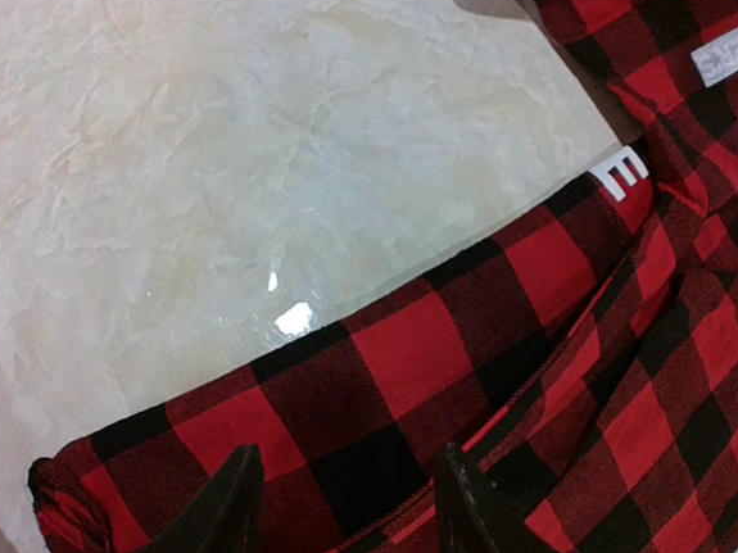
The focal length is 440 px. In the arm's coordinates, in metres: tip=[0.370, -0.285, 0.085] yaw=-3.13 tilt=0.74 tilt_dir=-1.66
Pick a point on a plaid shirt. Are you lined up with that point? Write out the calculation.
Plaid shirt: pixel (583, 347)
Spot straight below the gripper: (332, 429)
Offset right in the picture: about 0.101 m
Offset up in the picture: about 0.028 m
Picture right, in the arm's axes = (cos(yaw), sin(yaw)) = (cos(-3.13), sin(-3.13)) = (-1.000, -0.012)
Picture up, in the arm's axes = (-sin(yaw), cos(yaw)) = (0.012, -1.000)
Move = offset right * picture right + offset up * picture up = 0.101 * (-1.000, -0.012) + 0.028 * (0.012, -1.000) = (-0.101, -0.029) m
Goal = tip + move = (0.370, -0.285) + (-0.101, -0.029) = (0.269, -0.314) m
Distance to move = sqrt((-0.101)^2 + (-0.029)^2) = 0.105 m
Lined up (within 0.02 m)? 0.105 >= 0.02, so no
